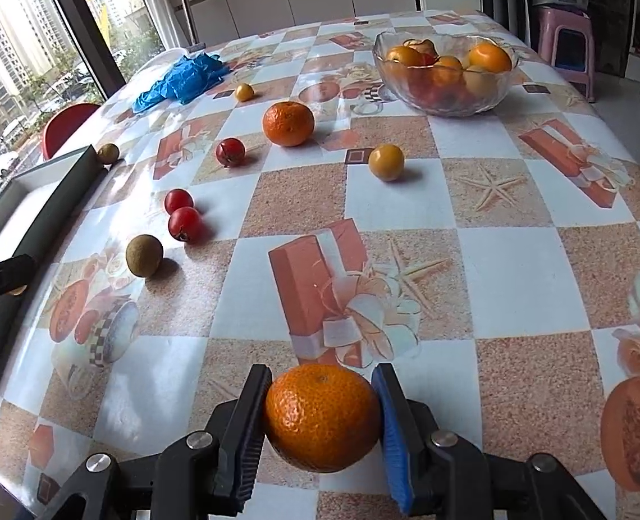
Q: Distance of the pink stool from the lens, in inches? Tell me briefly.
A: Maybe 42.0 inches.
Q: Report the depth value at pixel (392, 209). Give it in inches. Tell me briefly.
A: 7.7 inches.
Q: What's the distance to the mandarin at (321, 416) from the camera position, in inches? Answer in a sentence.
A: I'd say 3.4 inches.
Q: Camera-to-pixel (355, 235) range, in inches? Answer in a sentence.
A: That's 7.5 inches.
